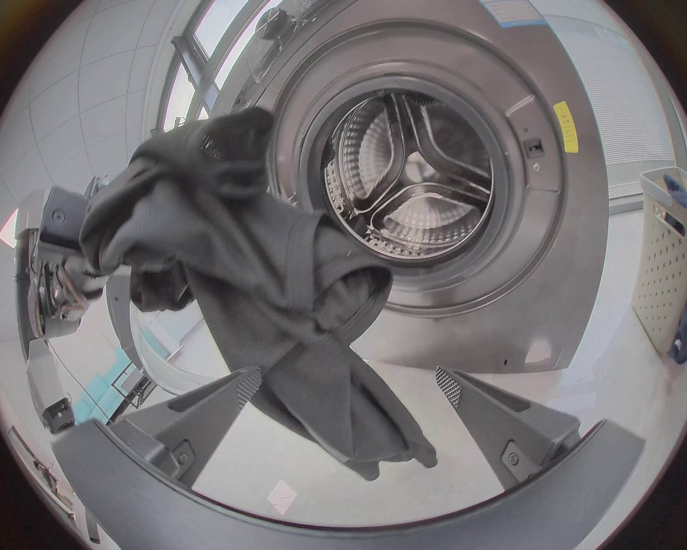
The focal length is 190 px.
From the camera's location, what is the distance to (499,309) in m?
0.24

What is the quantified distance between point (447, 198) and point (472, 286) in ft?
0.99

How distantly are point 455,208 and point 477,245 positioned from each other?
29.6 centimetres

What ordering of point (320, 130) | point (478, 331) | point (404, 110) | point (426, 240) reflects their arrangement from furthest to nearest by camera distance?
point (426, 240)
point (404, 110)
point (478, 331)
point (320, 130)

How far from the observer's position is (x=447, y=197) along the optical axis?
17.32 inches

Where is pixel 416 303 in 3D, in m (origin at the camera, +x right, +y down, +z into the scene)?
(0.137, 0.054, 0.336)

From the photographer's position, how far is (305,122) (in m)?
0.23

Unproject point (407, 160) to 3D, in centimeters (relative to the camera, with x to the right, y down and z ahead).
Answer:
(16.6, -29.8, 42.3)

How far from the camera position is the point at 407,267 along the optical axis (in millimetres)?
352

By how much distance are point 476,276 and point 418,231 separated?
31.9 cm

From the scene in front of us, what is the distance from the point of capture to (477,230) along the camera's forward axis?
0.25 meters

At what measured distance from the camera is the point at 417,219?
0.52 metres

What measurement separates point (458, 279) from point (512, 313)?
11.6 cm

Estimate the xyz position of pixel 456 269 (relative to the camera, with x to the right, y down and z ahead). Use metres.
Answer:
(0.168, -0.007, 0.253)

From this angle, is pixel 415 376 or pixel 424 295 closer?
pixel 424 295

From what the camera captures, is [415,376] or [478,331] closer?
[478,331]

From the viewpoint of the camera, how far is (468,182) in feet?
1.27

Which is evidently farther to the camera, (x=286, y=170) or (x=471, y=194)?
(x=471, y=194)

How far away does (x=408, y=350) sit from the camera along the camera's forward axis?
434 millimetres

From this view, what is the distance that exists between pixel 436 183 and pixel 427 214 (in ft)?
0.31

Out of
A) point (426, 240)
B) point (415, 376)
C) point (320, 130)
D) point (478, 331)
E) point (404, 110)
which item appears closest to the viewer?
point (320, 130)

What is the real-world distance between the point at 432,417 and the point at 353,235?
1.538 ft

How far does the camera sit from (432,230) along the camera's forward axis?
510 millimetres
